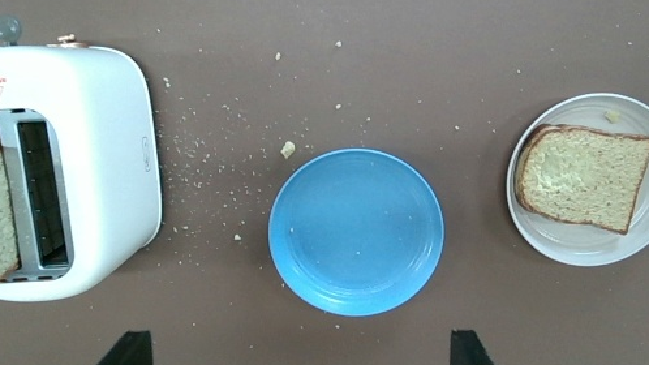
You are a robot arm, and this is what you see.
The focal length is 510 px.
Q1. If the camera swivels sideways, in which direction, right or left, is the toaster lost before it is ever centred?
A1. right

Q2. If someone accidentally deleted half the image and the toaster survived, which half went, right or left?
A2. right

